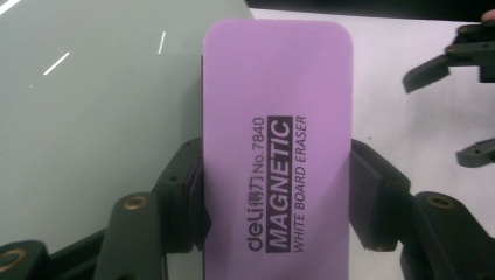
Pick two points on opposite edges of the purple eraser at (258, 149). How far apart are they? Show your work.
Physical span ~ 5.0 cm
Endpoints: (203, 149), (349, 149)
Apparent span = 349 - 203 = 146 px
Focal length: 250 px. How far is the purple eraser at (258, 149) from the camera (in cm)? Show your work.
Distance from the camera = focal length * physical span / apparent span = 250 * 5.0 / 146 = 8.6 cm
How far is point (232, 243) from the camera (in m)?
0.086
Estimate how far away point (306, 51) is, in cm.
8.4
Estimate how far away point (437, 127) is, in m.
0.283
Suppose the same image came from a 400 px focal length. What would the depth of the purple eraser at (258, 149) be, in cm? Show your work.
Distance from the camera = focal length * physical span / apparent span = 400 * 5.0 / 146 = 13.7 cm
